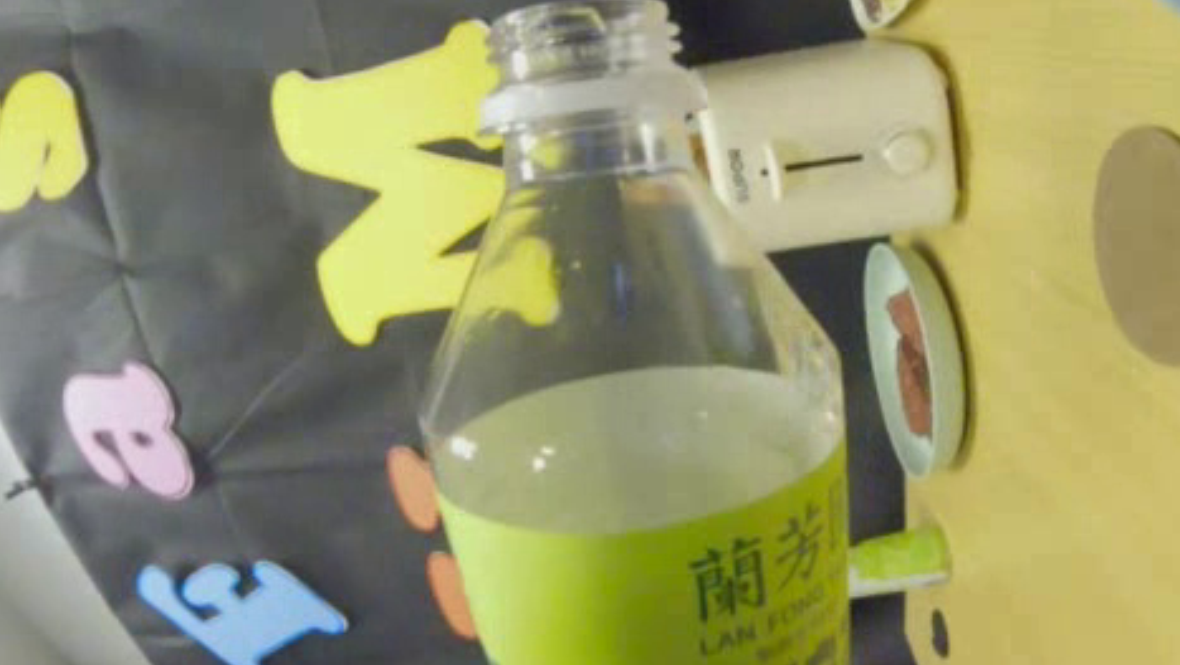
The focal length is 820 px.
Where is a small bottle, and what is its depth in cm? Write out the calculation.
Location: (638, 398)
Edges: (440, 489), (842, 475)
Apparent size = √((842 - 440)² + (489 - 475)²) = 402 px
Physical size ≈ 5.2 cm
Depth = focal length × physical size / apparent size = 820 × 5.2 / 402 = 10.6 cm
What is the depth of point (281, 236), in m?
0.822
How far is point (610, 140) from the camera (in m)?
0.106
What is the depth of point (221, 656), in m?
1.120
